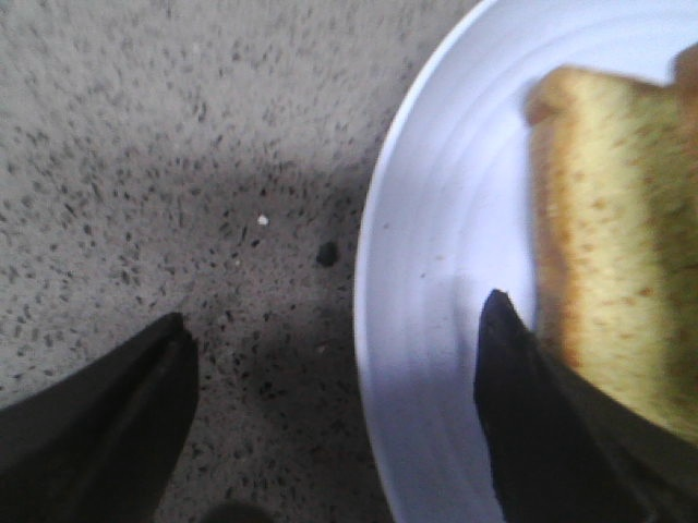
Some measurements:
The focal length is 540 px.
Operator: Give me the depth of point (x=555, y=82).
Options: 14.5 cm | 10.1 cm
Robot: 14.5 cm
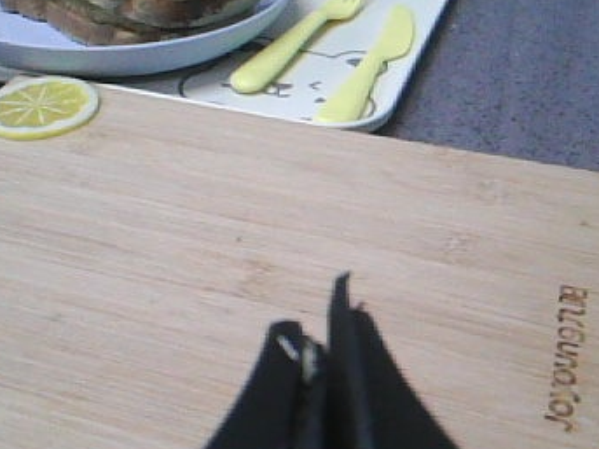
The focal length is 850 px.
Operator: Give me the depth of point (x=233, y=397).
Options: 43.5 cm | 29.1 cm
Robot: 29.1 cm
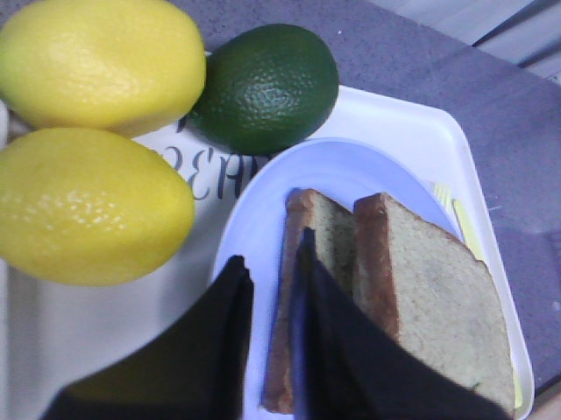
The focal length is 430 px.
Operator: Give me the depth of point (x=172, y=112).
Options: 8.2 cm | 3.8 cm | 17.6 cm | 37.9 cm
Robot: 17.6 cm
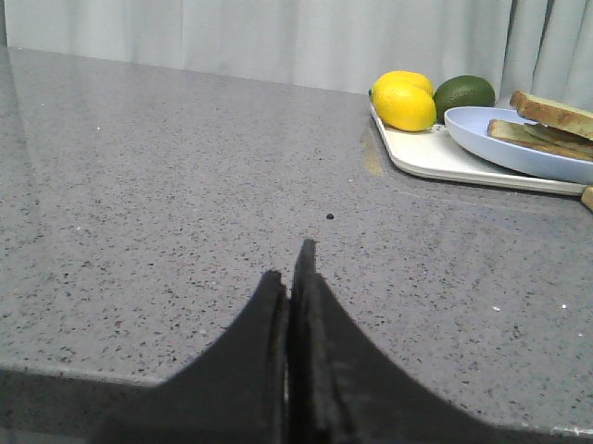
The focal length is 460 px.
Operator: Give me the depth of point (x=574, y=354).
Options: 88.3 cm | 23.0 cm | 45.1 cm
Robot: 23.0 cm
